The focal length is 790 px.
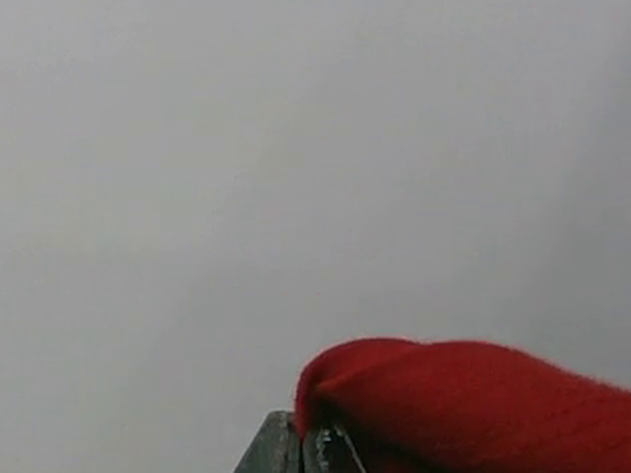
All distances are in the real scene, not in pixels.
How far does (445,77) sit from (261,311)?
19.3 centimetres

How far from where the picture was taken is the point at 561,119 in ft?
1.76

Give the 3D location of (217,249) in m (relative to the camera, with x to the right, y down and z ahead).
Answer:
(-0.064, 0.009, 0.512)

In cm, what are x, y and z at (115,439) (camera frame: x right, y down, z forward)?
(-13.7, 13.9, 51.9)

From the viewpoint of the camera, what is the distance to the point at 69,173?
489 mm

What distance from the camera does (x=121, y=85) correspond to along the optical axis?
485mm

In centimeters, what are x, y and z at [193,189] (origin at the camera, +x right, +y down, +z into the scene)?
(-7.8, -2.9, 50.3)

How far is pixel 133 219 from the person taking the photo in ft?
1.64

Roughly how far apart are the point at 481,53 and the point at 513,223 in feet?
0.38

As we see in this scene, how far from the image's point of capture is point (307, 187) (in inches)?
20.27

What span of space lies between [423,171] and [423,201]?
20 mm

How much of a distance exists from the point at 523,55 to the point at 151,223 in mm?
264

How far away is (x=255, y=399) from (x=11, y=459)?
0.558 ft

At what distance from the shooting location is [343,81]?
1.665ft

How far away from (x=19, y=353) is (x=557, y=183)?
1.241ft

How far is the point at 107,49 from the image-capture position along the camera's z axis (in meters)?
0.48

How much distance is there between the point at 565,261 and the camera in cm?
55.5

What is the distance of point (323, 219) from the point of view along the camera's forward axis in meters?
0.52
